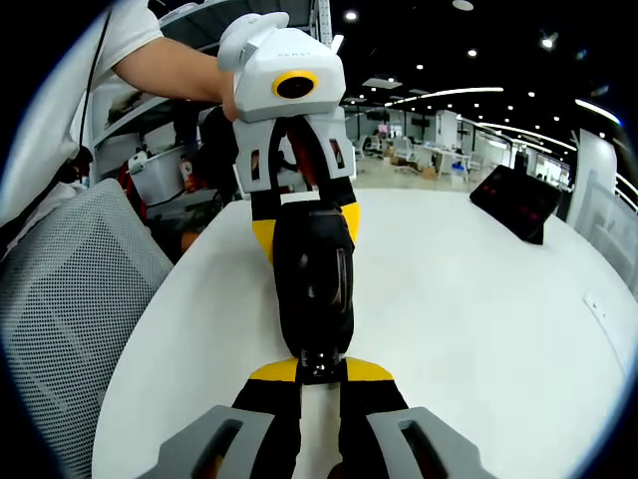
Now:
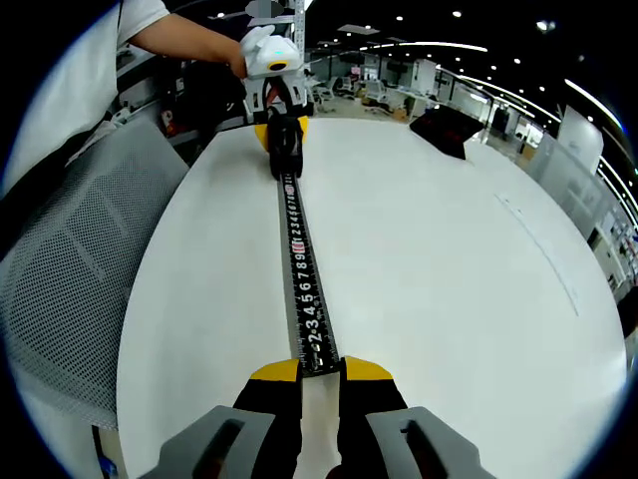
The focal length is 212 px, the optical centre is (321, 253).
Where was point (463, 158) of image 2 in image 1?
[541, 243]
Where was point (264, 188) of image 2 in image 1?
hidden
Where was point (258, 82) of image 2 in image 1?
[261, 128]
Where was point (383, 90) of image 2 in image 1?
[410, 147]
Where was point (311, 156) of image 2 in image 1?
[358, 277]
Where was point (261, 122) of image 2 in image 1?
[264, 215]
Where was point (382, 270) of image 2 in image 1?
out of view
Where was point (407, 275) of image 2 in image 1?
out of view
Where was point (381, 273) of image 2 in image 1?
out of view
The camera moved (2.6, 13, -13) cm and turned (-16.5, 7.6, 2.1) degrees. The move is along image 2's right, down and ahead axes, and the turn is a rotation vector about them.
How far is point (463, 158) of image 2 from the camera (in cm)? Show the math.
Same point in image 1: (541, 243)
Lens distortion: too large to triangulate
Depth: about 40.1 cm
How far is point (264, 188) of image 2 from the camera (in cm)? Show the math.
Same point in image 1: hidden, so can't triangulate
Depth: about 26.5 cm
